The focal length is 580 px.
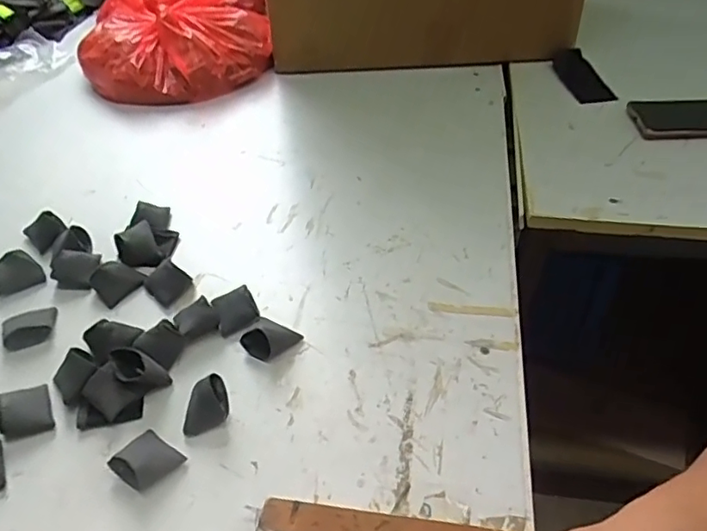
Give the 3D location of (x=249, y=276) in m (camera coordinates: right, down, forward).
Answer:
(-0.102, 0.011, 0.573)

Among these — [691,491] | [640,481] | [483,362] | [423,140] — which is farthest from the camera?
[640,481]

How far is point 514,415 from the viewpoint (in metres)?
0.446

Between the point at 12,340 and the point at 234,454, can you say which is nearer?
the point at 234,454

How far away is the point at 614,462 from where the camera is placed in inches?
39.63

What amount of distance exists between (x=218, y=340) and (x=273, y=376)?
6.5cm

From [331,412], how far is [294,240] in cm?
21.2

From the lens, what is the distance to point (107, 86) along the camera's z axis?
31.96 inches

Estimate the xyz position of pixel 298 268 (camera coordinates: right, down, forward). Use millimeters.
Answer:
(-54, 3, 570)

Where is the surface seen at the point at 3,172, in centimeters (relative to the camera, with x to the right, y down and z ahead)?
(-42.3, -11.2, 71.2)

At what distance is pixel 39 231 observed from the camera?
60.7 centimetres

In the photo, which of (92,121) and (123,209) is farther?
(92,121)

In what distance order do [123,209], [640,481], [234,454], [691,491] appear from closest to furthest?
[691,491] < [234,454] < [123,209] < [640,481]

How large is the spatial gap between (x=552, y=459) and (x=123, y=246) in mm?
816

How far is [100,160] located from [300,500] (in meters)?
0.501

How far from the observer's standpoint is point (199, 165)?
2.279 ft

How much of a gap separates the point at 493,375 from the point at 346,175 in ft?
1.003

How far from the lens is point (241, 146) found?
2.351ft

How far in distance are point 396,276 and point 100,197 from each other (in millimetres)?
362

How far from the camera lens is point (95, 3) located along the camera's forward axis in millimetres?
1047

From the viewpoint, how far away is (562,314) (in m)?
0.916

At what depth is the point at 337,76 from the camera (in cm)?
84.6

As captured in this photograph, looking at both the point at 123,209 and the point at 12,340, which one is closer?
the point at 12,340
